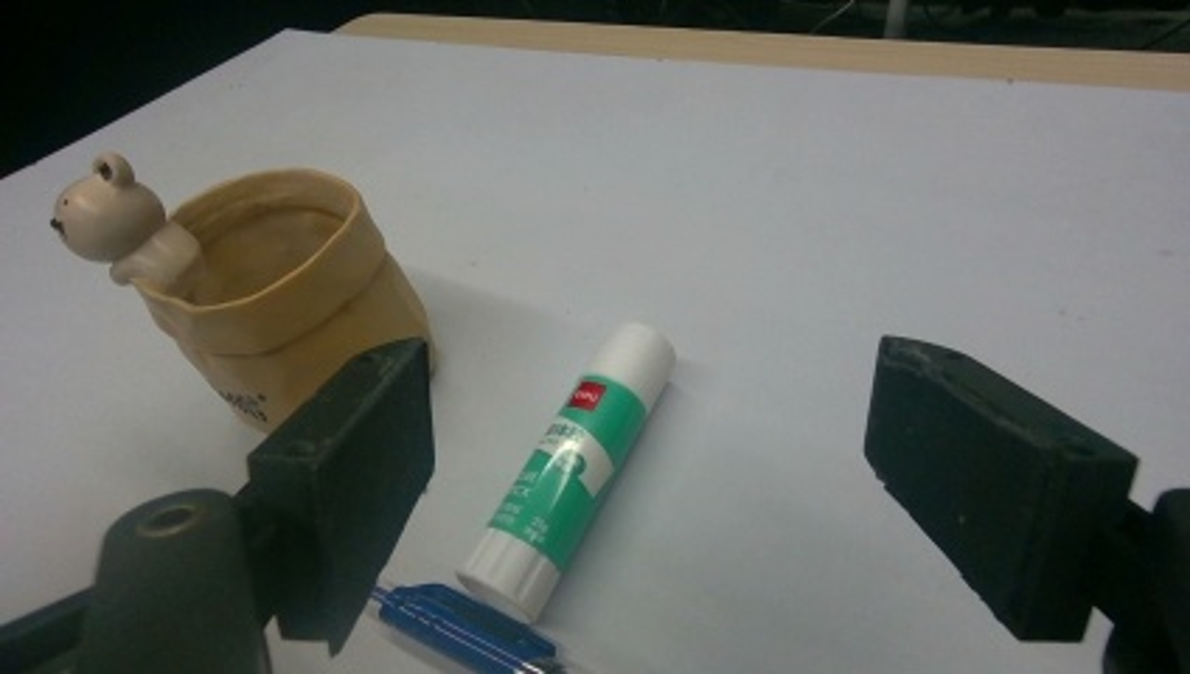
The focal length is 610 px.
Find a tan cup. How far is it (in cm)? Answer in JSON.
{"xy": [298, 299], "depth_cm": 17.0}
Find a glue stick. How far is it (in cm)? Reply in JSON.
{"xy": [509, 574], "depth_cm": 15.3}
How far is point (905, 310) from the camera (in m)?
0.221
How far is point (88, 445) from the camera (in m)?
0.243
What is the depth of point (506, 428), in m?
0.215
